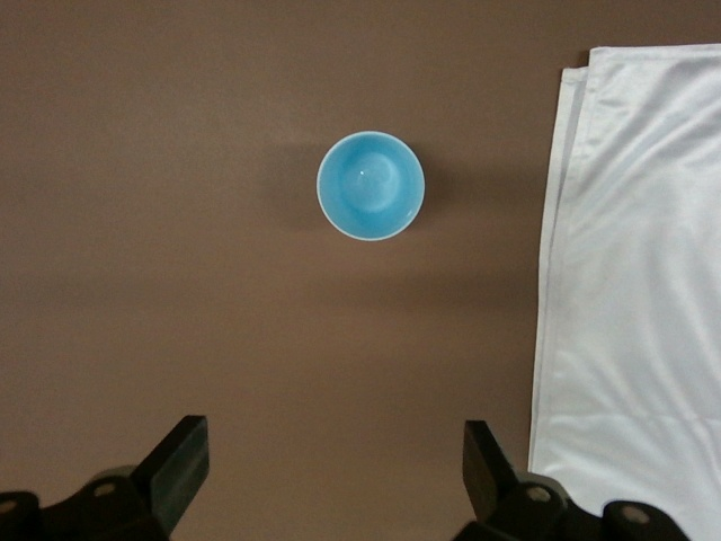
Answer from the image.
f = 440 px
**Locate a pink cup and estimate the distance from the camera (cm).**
I can't find the pink cup in this picture.

